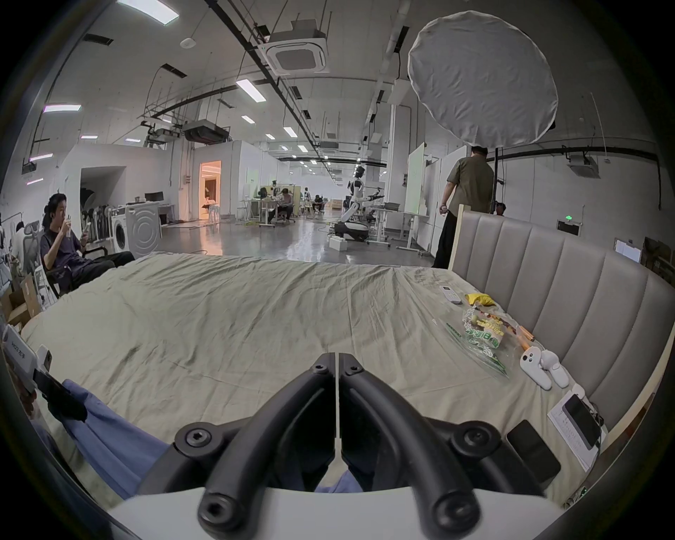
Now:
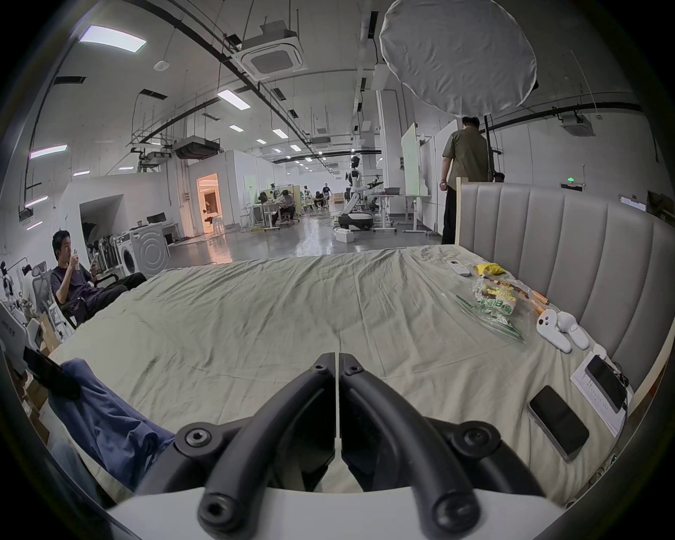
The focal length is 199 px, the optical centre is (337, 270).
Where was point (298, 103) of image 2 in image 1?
[313, 105]
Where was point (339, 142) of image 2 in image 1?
[347, 149]
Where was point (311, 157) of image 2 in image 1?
[316, 160]
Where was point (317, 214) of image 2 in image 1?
[313, 218]
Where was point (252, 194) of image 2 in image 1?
[252, 188]
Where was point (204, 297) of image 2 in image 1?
[192, 289]
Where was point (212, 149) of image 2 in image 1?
[221, 136]
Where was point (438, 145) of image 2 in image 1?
[443, 168]
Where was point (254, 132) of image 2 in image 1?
[265, 126]
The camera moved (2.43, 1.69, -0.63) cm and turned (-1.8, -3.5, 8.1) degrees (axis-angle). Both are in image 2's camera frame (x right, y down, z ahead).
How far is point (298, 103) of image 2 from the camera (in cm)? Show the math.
In image 1: (313, 105)
Lens distortion: too large to triangulate
Depth by eye: about 506.2 cm
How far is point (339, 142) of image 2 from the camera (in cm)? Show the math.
In image 1: (347, 149)
Lens distortion: too large to triangulate
Depth by eye: about 620.1 cm
